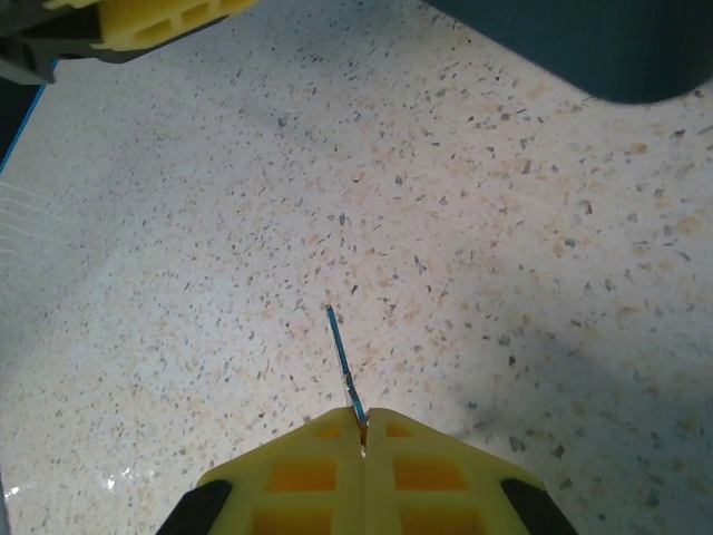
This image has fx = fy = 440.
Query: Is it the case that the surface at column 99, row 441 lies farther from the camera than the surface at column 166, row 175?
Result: no
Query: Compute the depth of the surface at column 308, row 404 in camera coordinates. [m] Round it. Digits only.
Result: 0.15
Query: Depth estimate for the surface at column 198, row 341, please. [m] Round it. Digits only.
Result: 0.20
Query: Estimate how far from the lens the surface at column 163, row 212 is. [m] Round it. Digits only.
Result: 0.25
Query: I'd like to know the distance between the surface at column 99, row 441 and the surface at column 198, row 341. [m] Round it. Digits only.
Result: 0.09
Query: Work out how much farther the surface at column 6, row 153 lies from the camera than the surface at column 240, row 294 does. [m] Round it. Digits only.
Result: 0.35
